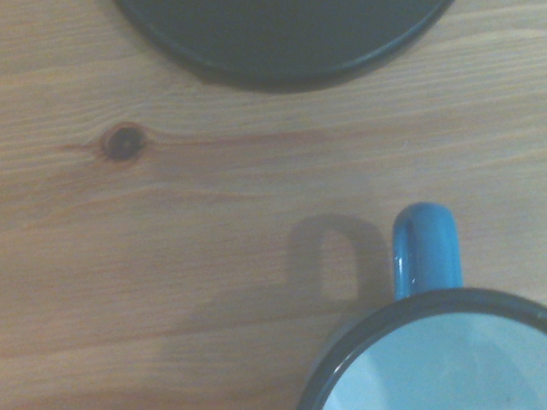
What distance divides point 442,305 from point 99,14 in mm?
176

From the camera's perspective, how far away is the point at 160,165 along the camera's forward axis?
260 millimetres

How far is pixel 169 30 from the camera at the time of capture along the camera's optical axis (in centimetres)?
25.5

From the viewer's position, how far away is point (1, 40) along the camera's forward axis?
0.874 feet

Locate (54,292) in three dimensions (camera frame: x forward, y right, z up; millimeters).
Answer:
(253, -82, -33)

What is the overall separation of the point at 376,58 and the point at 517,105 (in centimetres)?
5.7

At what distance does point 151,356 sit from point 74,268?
4.4cm

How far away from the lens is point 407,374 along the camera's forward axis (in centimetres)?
18.5

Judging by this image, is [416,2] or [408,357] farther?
[416,2]

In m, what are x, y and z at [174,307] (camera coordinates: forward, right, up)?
(0.252, -0.037, -0.038)

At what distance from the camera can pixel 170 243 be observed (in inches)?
10.06

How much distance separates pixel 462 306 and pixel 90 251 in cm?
14.0

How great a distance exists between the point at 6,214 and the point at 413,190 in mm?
155

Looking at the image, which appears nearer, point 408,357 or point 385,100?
point 408,357

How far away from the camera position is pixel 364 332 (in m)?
0.183

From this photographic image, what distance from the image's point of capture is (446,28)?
0.267 m

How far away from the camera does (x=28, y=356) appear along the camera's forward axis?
250 mm

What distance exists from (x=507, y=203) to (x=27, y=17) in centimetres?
20.0

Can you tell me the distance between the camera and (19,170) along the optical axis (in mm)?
259

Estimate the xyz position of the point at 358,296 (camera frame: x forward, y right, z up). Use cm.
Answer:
(25.3, 3.1, -3.4)

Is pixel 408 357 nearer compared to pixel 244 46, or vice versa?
pixel 408 357
